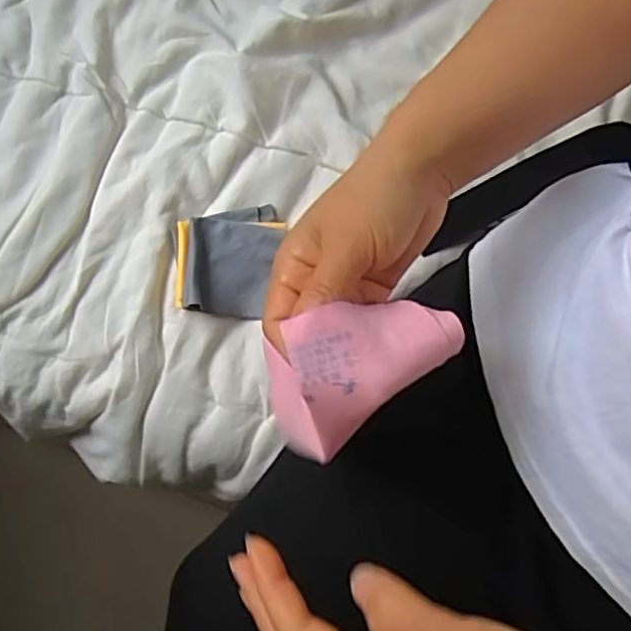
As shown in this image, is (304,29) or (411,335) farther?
(304,29)

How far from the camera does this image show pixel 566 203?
0.385 metres

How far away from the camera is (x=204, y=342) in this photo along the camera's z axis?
0.483m

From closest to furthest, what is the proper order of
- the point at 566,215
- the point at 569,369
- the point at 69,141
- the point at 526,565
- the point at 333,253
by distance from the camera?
the point at 333,253 < the point at 569,369 < the point at 566,215 < the point at 526,565 < the point at 69,141

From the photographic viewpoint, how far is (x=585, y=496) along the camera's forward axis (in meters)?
0.336

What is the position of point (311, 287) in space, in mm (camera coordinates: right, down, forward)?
(-3, -14, 280)

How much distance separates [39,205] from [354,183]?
12.01 inches

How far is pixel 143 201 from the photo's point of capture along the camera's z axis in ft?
1.616

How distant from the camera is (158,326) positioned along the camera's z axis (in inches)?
18.99

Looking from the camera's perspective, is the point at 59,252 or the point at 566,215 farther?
the point at 59,252

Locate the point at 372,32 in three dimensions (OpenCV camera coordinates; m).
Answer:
(0.051, -0.264, 0.556)

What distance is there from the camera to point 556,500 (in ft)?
1.158

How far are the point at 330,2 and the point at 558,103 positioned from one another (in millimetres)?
300

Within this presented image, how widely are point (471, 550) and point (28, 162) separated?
44.7cm

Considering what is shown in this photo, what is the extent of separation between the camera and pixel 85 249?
48.3 centimetres

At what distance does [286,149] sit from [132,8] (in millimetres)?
198

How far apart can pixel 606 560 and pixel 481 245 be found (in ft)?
0.609

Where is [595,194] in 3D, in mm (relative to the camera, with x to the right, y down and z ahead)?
(157, -72, 371)

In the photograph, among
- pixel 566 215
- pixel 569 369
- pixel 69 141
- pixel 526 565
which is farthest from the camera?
pixel 69 141

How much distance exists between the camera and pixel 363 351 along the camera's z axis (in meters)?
0.275

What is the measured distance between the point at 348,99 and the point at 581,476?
35.1 cm

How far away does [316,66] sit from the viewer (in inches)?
20.97

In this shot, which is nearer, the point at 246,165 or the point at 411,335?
the point at 411,335
